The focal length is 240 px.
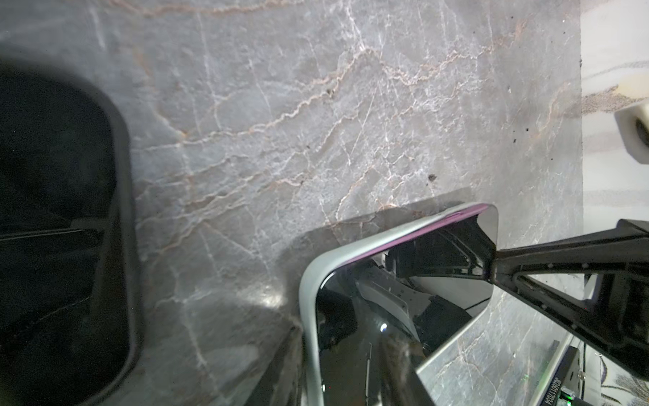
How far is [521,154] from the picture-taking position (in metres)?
0.22

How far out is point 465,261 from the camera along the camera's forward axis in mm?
144

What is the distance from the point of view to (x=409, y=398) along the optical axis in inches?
2.39

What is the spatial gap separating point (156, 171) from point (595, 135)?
0.64 meters

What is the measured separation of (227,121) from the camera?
0.273 ft

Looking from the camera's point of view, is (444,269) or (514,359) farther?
(514,359)

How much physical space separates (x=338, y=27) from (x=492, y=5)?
16.6cm

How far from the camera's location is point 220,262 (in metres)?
0.08

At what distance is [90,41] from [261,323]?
9.2cm

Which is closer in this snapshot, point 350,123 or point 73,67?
point 73,67

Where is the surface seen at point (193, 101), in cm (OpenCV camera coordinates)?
(-4.1, -3.0, 7.8)

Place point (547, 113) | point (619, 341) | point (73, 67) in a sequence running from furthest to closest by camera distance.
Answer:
point (547, 113)
point (619, 341)
point (73, 67)

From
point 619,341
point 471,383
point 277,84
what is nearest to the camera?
point 277,84

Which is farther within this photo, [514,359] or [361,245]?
[514,359]

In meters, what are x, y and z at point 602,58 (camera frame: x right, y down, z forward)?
(0.472, -0.229, 0.381)

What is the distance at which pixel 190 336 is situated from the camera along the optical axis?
3.14 inches

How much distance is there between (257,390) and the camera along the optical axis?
65 mm

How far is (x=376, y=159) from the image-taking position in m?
0.12

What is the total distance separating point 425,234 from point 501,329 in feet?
0.53

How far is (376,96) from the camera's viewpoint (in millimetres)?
119

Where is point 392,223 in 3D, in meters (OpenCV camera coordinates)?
(0.037, 0.010, 0.128)

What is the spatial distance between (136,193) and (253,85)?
48 millimetres
